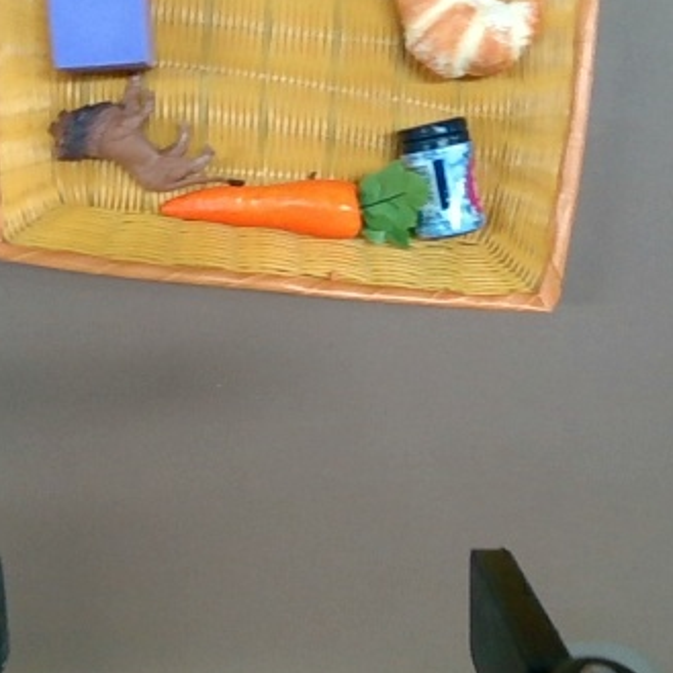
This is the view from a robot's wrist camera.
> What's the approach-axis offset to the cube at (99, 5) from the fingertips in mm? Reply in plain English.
The cube at (99, 5) is 362 mm ahead.
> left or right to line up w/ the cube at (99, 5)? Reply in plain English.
I'd say left.
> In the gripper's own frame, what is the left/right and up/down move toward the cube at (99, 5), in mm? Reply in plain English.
The gripper should go 109 mm to the left and 191 mm up.
